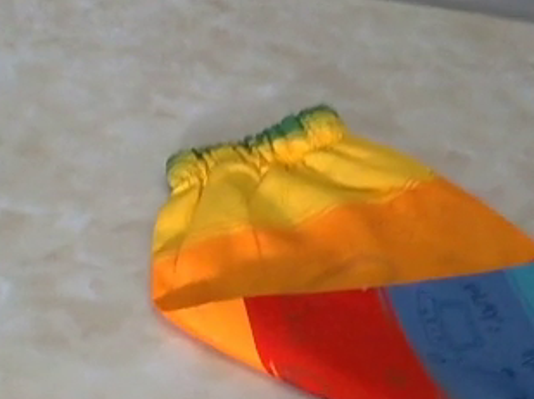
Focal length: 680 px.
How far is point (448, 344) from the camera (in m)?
0.24
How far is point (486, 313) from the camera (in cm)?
25.4
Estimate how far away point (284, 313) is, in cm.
23.4
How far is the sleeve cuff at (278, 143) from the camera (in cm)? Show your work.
Physical size ≈ 8.2 cm
Edge pixels: (169, 180), (341, 123)
Size in the image = √((341 - 169)² + (180 - 123)²) = 181 px
Depth = focal length · physical size / size in the image = 680 · 8.2 / 181 = 30.8 cm
